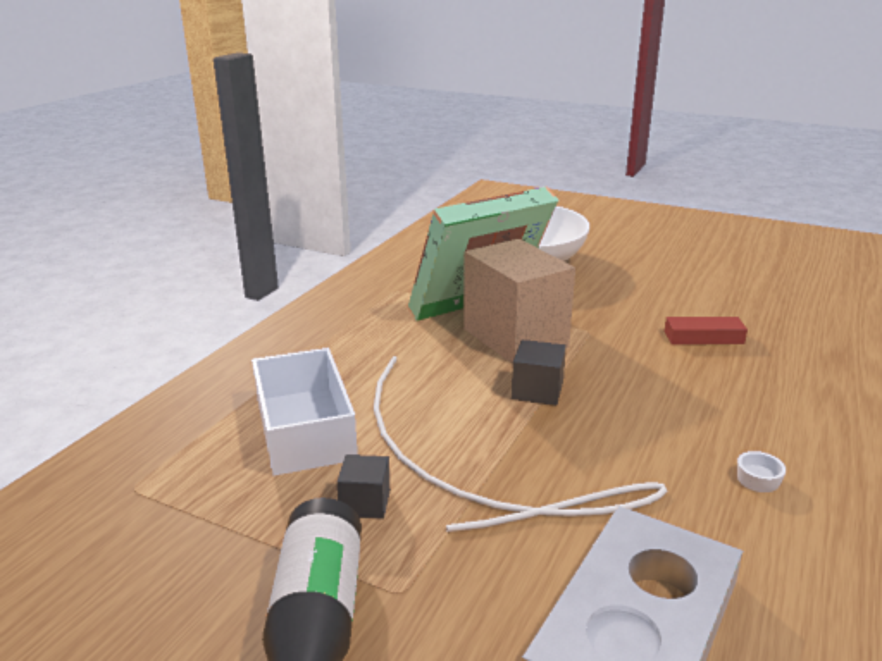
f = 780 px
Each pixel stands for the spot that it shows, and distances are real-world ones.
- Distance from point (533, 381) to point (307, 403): 190 mm
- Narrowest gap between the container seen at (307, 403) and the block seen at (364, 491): 31 mm
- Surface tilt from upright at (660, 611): 89 degrees
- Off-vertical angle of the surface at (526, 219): 25 degrees
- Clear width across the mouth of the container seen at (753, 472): 28 mm
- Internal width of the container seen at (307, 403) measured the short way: 59 mm
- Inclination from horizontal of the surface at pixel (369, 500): 90 degrees
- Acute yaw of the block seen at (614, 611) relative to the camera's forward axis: 32 degrees
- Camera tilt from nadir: 62 degrees
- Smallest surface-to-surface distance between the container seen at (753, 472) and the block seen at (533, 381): 149 mm
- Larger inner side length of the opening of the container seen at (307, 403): 102 mm
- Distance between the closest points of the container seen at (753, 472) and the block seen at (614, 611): 94 mm
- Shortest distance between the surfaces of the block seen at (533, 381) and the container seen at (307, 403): 142 mm
